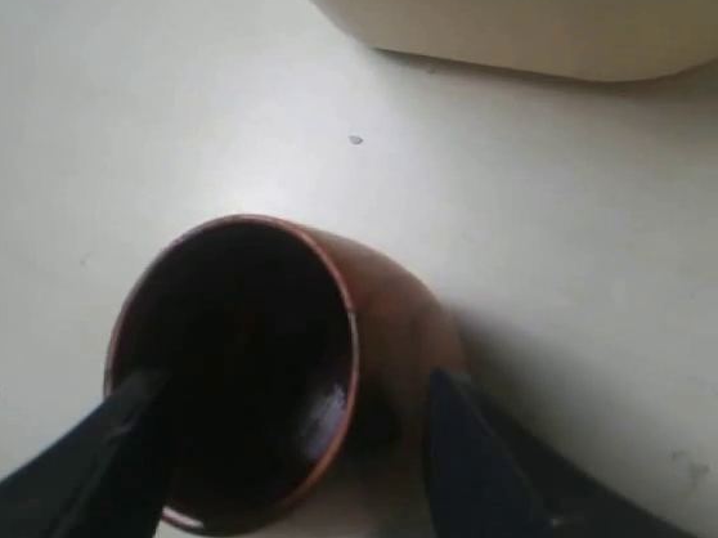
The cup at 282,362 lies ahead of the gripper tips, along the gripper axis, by 0.065 m.
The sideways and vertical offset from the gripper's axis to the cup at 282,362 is 0.005 m to the left and 0.028 m down.
